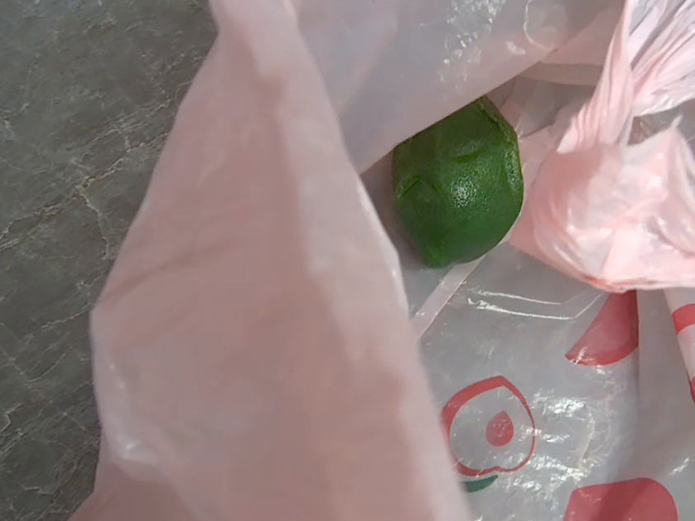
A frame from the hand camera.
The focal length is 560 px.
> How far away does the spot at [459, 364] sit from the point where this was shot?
0.276 m
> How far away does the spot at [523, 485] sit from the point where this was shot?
0.249 m
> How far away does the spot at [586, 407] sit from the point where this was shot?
0.264 m
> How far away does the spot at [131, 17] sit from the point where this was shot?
0.377 m
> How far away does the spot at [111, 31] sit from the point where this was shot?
0.372 m
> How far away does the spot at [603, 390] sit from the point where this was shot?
0.267 m
